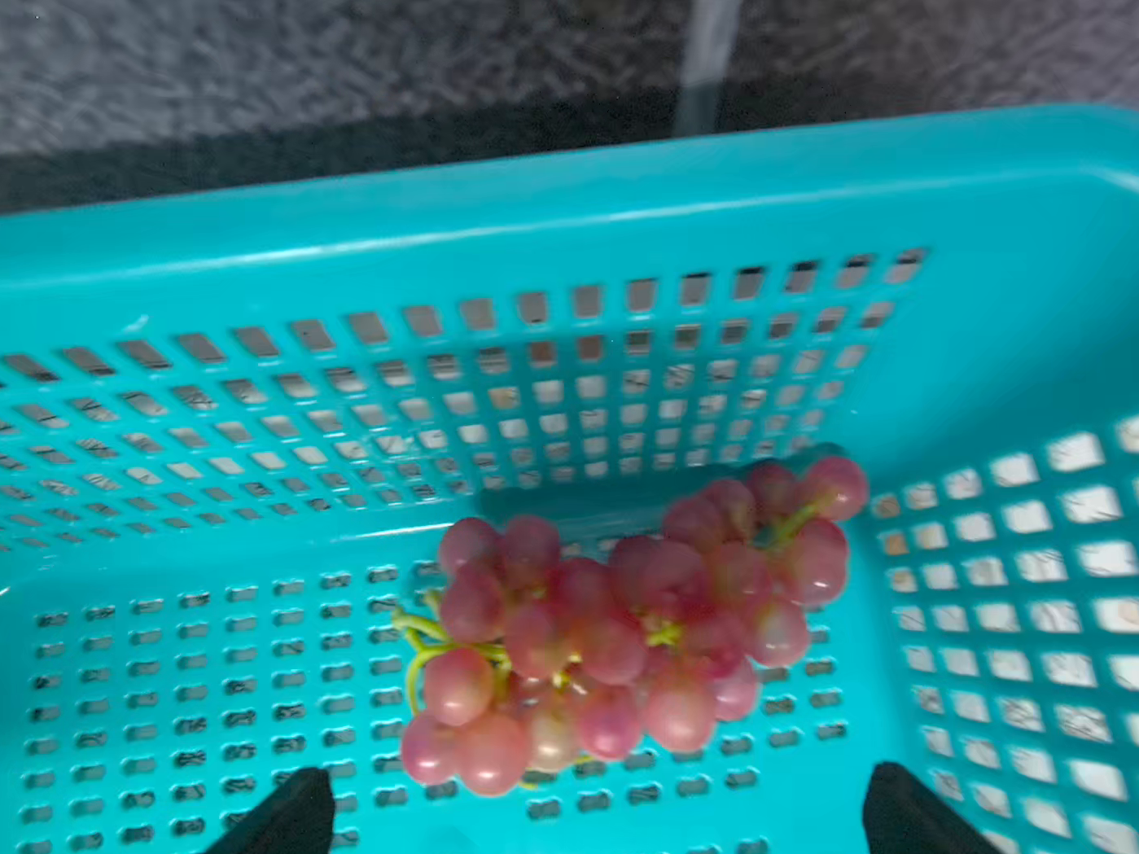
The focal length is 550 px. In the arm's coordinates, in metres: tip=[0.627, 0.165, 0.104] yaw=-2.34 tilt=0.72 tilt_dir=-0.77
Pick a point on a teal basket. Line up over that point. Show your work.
Teal basket: at (157, 424)
Going straight down, the gripper lands at: (594, 713)
Gap right in the image ≈ -0.113 m
Gap up in the image ≈ 0.075 m
Image right, in the arm's axes = (cos(yaw), sin(yaw)) = (cos(-2.34), sin(-2.34)) = (-0.696, -0.718)
Image up, in the arm's axes = (-sin(yaw), cos(yaw)) = (0.718, -0.696)
Move = gap right × image right + gap up × image up = -0.113 × (-0.696, -0.718) + 0.075 × (0.718, -0.696) = (0.132, 0.029) m
New position = tip + move = (0.627, 0.165) + (0.132, 0.029) = (0.759, 0.194) m
Distance to move = √(0.132² + 0.029²) = 0.135 m
Already lined up (within 0.02 m)? 0.135 ≥ 0.02, so no
